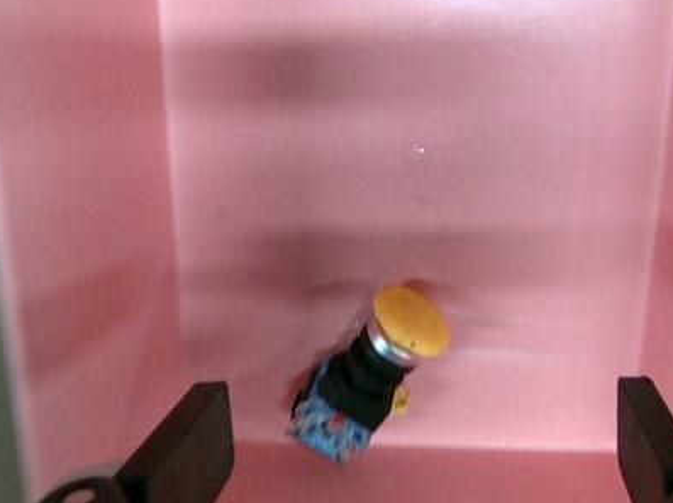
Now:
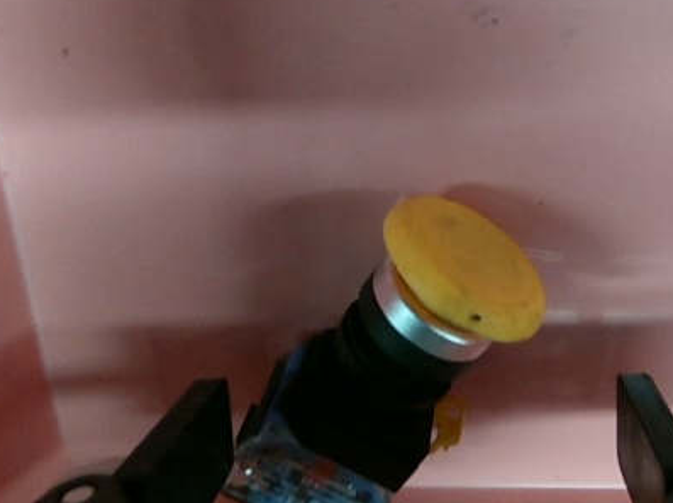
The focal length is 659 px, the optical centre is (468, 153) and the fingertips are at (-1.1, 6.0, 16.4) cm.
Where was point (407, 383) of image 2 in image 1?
[380, 377]
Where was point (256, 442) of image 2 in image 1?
[305, 405]
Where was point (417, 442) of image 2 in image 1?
[385, 407]
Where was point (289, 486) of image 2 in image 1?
[320, 429]
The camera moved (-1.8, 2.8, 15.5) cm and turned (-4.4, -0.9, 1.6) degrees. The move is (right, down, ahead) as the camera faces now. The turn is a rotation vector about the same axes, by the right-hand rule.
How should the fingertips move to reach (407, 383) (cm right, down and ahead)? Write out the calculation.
Match in image 1: (380, 377)
Lens distortion: small
With the camera's turn undone = (380, 377) rotated by (4.4, 0.9, -1.6) degrees = (398, 324)
Shift in y = 324 − 383 = -59 px
Pixels from centre = 324 − 153 = 171 px
Depth = (focal length × move down − pixels from centre × move ahead) ÷ shift = (659 × 2.8 − 171 × 15.5) ÷ (-59) = (1845.2 − 2650.5) ÷ (-59) = -805.3 ÷ (-59) = 13.6 cm
Right of the camera = (x − centre x) × depth ÷ focal length = (407 − 468) × 13.6 ÷ 659 = -1.3 cm
Down from the camera = (y − centre y) × depth ÷ focal length = (383 − 153) × 13.6 ÷ 659 = 4.7 cm
From the fingertips = (right, down, depth) − fingertips = (-1.3, 4.7, 13.6) − (-1.1, 6.0, 16.4) = (-0.2, -1.3, -2.8) cm
Would the fingertips close on that exact spot? maybe
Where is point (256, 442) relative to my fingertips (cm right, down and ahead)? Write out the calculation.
Match in image 1: (305, 405)
Lens distortion: small
With the camera's turn undone = (305, 405) rotated by (4.4, 0.9, -1.6) degrees = (326, 352)
Shift in y = 352 − 442 = -90 px
Pixels from centre = 352 − 153 = 199 px
Depth = (focal length × move down − pixels from centre × move ahead) ÷ shift = (659 × 2.8 − 199 × 15.5) ÷ (-90) = (1845.2 − 3084.5) ÷ (-90) = -1239.3 ÷ (-90) = 13.8 cm
Right of the camera = (x − centre x) × depth ÷ focal length = (256 − 468) × 13.8 ÷ 659 = -4.4 cm
Down from the camera = (y − centre y) × depth ÷ focal length = (442 − 153) × 13.8 ÷ 659 = 6.1 cm
From the fingertips = (right, down, depth) − fingertips = (-4.4, 6.1, 13.8) − (-1.1, 6.0, 16.4) = (-3.3, 0.1, -2.6) cm
Would the fingertips close on that exact spot? maybe
